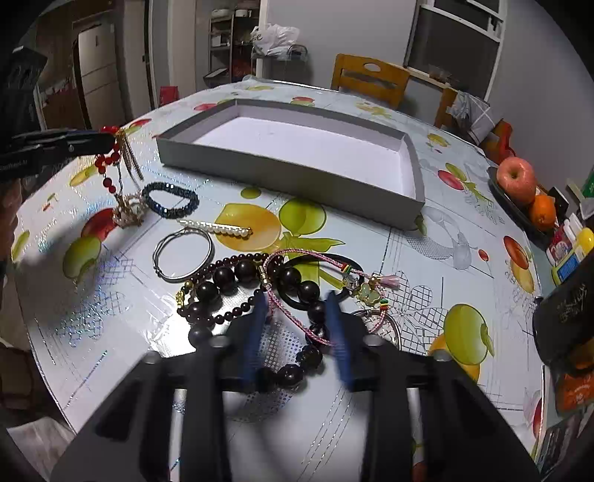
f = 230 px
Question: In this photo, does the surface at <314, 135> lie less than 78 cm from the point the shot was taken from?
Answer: Yep

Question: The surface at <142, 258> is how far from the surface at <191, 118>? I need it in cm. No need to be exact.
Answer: 22 cm

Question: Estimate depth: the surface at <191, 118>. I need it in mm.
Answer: 260 mm

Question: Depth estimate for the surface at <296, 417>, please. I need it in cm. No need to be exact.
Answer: 10 cm

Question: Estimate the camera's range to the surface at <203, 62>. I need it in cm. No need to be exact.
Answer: 180 cm

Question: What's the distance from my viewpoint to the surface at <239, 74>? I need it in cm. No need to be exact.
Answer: 201 cm

